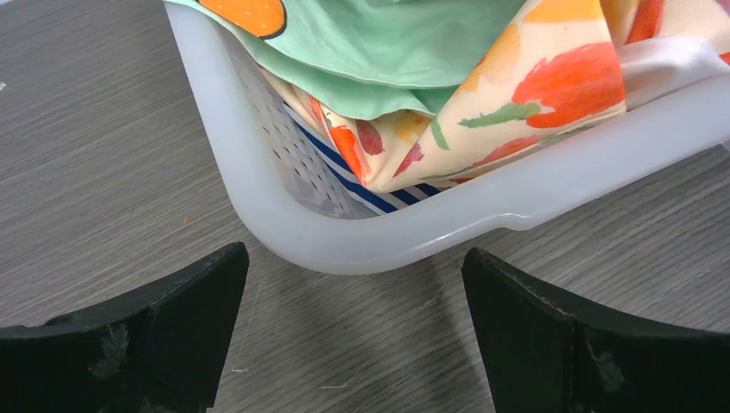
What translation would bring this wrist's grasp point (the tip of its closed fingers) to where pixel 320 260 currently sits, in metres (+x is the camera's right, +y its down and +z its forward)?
(-0.007, -0.006, -0.059)

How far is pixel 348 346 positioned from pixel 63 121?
0.256m

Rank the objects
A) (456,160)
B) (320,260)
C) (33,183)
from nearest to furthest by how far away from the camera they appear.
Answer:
1. (320,260)
2. (456,160)
3. (33,183)

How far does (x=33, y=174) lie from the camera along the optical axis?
246mm

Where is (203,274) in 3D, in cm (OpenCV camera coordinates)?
(-4.7, 1.9, 11.1)

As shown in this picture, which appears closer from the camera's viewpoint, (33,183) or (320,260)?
(320,260)

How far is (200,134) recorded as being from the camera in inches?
9.55

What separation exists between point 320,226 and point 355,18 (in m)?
0.094

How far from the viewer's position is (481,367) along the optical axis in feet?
0.556

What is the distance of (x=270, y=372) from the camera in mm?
179

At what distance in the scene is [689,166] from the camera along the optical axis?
0.648ft

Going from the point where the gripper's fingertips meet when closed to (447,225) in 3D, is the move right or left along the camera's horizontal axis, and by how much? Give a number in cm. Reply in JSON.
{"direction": "right", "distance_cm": 2.5}

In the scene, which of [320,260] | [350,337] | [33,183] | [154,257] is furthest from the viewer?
[33,183]

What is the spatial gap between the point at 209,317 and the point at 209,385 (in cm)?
2.1

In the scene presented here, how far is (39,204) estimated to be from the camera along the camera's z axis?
235 mm

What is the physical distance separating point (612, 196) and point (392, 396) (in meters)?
0.153

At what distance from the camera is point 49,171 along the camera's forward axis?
24.5 centimetres

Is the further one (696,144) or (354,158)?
(354,158)

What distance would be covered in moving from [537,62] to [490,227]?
0.045 meters

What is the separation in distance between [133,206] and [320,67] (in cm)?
16.8

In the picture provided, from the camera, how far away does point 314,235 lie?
92mm

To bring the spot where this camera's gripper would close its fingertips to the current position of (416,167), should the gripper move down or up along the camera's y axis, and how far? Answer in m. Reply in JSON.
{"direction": "up", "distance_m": 0.032}

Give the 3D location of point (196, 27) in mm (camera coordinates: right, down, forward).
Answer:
(-55, -61, 123)

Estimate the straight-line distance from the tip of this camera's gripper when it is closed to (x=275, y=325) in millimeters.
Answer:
68

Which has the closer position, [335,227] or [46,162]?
[335,227]

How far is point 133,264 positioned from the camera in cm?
21.0

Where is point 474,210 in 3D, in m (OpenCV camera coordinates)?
(0.029, 0.000, 0.096)
